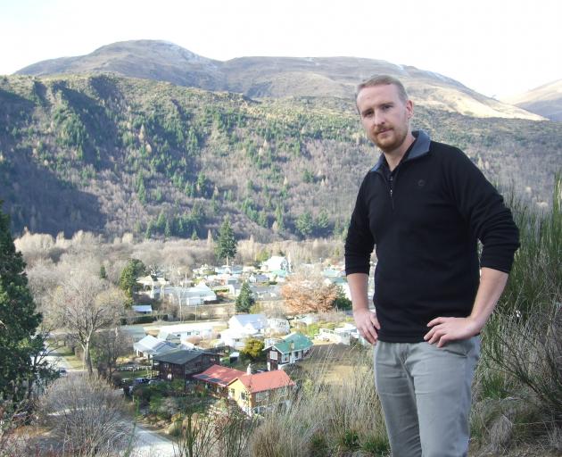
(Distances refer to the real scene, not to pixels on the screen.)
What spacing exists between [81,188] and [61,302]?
196 feet

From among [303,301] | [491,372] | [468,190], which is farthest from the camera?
[303,301]

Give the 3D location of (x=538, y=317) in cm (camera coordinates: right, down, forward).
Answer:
(135, 47, 317)

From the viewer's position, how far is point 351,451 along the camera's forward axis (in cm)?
286

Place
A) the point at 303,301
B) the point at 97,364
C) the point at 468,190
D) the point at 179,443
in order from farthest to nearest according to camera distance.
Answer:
the point at 303,301, the point at 97,364, the point at 179,443, the point at 468,190

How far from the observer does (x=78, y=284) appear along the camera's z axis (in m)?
23.8

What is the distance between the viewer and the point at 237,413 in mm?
2551

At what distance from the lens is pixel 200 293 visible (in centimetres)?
3416

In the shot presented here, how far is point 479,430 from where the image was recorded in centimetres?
275

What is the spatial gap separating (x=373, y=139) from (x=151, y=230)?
222 ft

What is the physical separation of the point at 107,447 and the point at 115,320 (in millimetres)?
20428

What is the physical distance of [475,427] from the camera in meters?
2.78

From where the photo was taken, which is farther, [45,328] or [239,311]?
[239,311]

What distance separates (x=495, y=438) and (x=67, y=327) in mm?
20536

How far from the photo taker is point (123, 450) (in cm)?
335

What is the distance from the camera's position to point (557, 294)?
2975mm

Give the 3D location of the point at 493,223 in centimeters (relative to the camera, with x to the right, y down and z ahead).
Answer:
(56, -1, 158)

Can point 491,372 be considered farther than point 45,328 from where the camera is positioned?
No

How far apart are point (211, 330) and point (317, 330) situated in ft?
17.5

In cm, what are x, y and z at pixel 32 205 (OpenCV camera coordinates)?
(-2860, -262, 6956)

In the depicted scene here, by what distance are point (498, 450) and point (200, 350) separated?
18716 mm

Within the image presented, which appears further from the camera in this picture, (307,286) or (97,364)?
(307,286)

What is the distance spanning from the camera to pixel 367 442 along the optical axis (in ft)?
9.21
